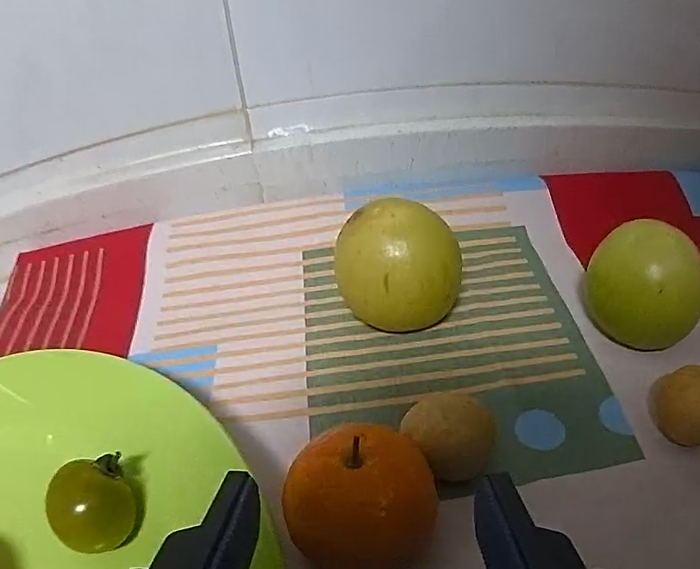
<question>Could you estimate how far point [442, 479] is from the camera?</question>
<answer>0.142 metres</answer>
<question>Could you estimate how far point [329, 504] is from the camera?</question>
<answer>0.115 metres</answer>
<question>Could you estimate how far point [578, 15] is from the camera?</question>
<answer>0.237 metres</answer>
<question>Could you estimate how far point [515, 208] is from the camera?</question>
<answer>0.253 metres</answer>
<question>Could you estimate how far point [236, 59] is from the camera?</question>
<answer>0.243 metres</answer>
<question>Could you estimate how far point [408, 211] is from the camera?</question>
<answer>0.188 metres</answer>
